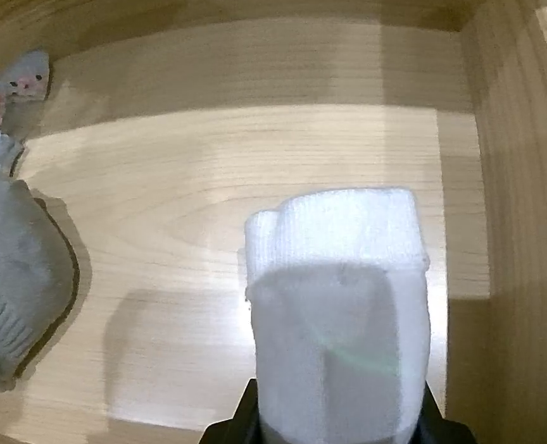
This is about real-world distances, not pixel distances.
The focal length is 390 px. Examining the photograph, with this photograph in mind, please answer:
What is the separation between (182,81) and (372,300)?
0.15 metres

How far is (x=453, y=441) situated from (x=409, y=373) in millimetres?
21

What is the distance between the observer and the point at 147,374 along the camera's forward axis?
0.15 meters

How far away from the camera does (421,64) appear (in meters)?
0.17

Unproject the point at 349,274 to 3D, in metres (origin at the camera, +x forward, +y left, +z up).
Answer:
(0.092, -0.018, -0.013)

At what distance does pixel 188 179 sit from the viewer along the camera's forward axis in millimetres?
169

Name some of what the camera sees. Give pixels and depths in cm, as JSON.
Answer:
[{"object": "white folded sock", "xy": [340, 317], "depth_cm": 9.0}]

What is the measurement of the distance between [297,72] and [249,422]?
150 millimetres

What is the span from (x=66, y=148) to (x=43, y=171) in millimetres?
18

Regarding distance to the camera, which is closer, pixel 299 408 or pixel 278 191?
pixel 299 408

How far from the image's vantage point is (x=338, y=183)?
16.0 centimetres

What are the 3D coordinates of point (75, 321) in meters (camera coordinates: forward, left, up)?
(0.161, 0.094, -0.042)

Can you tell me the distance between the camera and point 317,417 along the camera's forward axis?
8.8 cm

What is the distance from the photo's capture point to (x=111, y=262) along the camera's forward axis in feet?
0.54

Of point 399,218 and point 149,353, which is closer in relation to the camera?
point 399,218

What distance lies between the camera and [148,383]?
0.15 meters

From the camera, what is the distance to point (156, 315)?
156 millimetres
